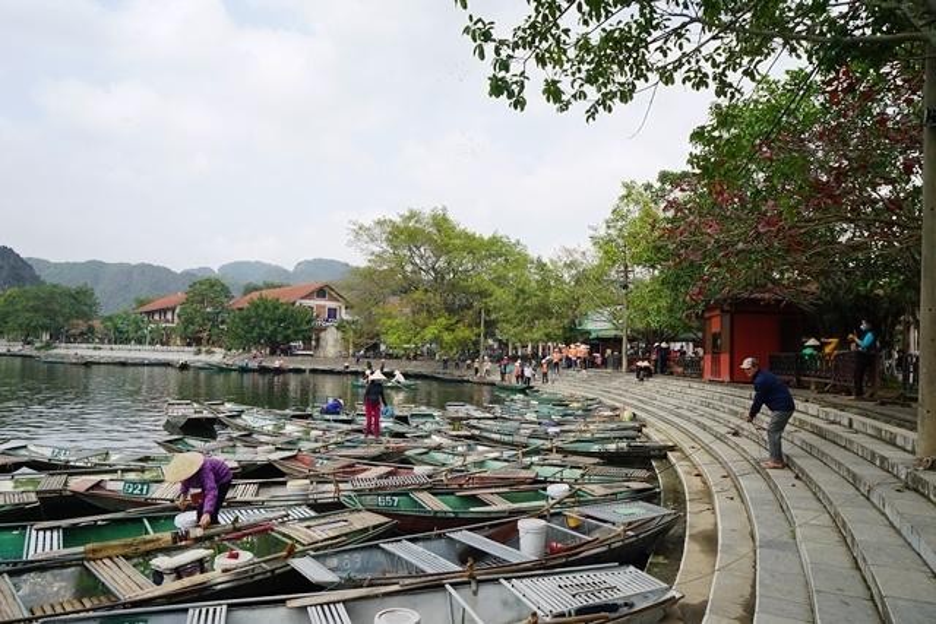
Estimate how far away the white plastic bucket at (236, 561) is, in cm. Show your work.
Edge pixels: (213, 567), (253, 554)
True size ≈ 40.6 cm
Size in the image = √((253 − 213)² + (567 − 554)²) = 42 px
Focal length ≈ 650 px
Depth = focal length × true size / size in the image = 650 × 40.6 / 42 = 628.3 cm
